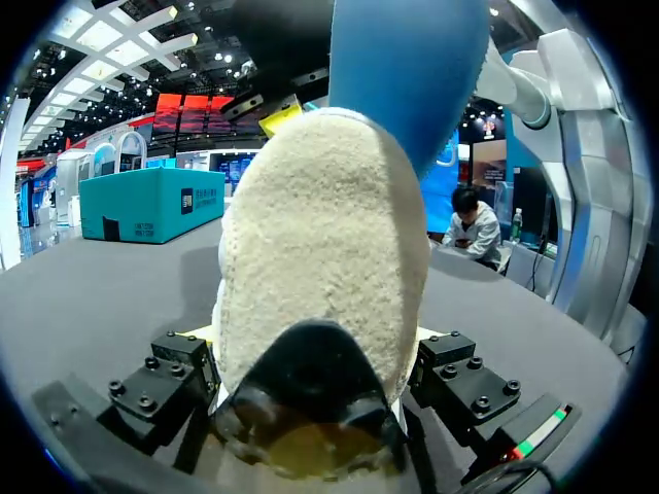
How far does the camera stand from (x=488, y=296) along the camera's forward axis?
213 millimetres

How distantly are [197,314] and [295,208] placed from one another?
0.507ft

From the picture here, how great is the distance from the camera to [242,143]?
4.294 m

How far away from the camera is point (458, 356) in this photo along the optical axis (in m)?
0.060

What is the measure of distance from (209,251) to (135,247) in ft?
0.528

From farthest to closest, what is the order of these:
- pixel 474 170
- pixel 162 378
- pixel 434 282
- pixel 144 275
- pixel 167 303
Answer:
pixel 474 170 > pixel 434 282 > pixel 144 275 > pixel 167 303 > pixel 162 378

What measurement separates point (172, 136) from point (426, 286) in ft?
18.794

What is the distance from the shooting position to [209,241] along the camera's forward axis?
1.200ft

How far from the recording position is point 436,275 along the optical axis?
0.281 m

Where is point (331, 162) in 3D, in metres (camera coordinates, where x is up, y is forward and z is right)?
(0.023, 0.057, 0.002)

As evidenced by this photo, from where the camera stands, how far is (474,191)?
48.40 inches

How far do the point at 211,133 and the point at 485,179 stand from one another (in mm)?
5908

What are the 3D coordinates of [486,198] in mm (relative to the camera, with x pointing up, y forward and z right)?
(839, 2923, 2826)

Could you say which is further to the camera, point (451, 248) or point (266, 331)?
point (451, 248)

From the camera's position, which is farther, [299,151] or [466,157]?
[466,157]

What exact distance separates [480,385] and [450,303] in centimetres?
18.4

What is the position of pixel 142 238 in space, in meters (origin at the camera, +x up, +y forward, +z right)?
(0.016, 0.306, -0.339)

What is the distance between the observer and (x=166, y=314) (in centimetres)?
14.4

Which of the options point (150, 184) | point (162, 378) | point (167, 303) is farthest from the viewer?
point (150, 184)

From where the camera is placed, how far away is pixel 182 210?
0.382 metres

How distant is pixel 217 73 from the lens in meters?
3.246

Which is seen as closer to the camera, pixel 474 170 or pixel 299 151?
pixel 299 151

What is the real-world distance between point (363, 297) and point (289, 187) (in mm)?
35
